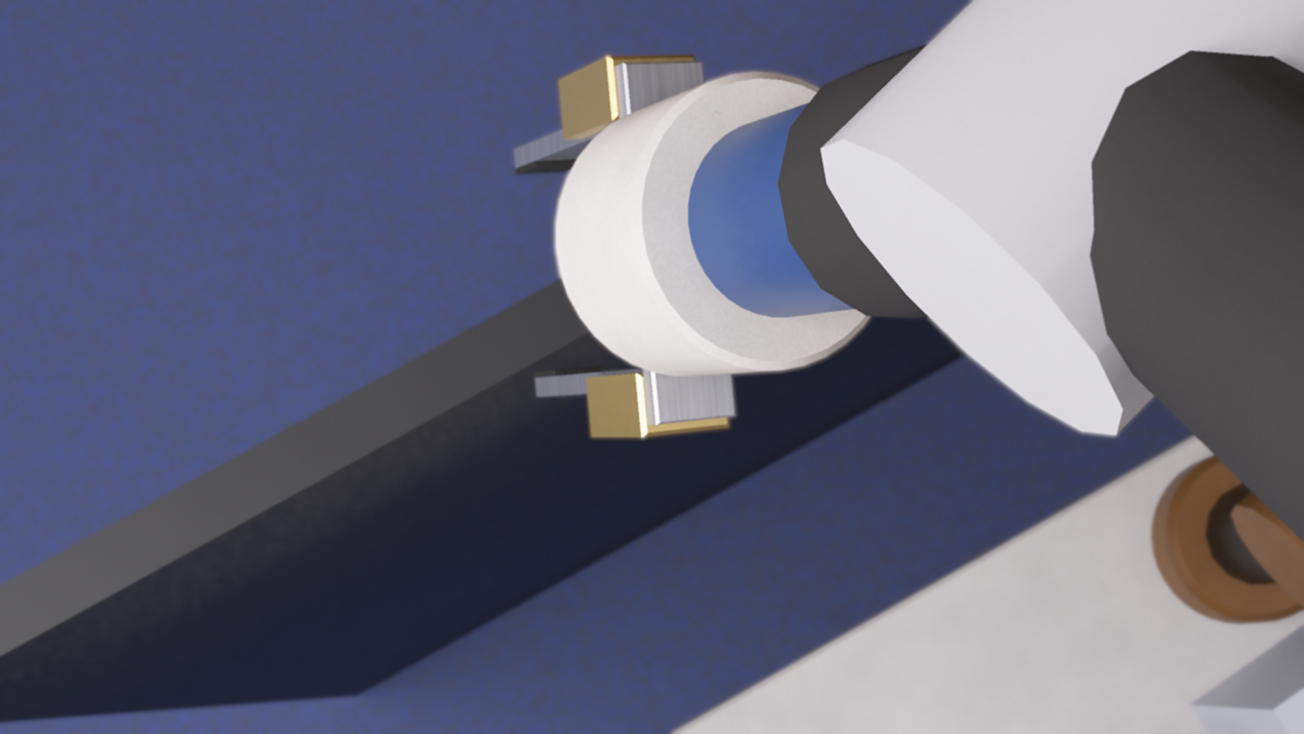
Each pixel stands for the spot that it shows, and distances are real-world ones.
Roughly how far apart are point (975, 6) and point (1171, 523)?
586 millimetres

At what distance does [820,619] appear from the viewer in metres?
1.596

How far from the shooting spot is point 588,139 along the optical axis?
1.607 feet

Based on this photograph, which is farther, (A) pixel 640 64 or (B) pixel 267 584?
(B) pixel 267 584

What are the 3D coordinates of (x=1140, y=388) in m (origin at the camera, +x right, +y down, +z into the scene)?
(0.072, 0.003, 0.285)

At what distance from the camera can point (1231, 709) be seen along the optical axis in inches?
31.50

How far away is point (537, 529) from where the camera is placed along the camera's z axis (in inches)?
43.83

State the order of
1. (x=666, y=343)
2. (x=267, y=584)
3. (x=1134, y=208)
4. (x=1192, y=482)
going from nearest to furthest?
(x=1134, y=208), (x=666, y=343), (x=267, y=584), (x=1192, y=482)

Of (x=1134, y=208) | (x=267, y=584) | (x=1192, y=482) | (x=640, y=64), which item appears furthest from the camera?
(x=1192, y=482)

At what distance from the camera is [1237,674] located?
2.812 feet

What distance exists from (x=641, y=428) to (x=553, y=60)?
1244 millimetres

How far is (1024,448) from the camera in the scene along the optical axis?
5.305 ft

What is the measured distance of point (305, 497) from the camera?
2.080 feet

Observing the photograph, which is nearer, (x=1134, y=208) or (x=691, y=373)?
(x=1134, y=208)

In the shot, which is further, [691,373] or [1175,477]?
[1175,477]

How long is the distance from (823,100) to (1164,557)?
549mm

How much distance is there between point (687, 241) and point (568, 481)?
57.3 cm

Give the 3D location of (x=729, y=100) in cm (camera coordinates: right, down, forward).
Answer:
(1.7, -5.7, 41.4)

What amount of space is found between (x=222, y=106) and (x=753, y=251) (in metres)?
1.358

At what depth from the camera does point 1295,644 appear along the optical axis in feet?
2.750

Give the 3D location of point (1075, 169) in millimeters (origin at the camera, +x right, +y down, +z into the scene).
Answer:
(60, -28, 273)

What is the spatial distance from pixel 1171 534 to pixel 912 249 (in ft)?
1.881

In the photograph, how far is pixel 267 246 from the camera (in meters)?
1.648
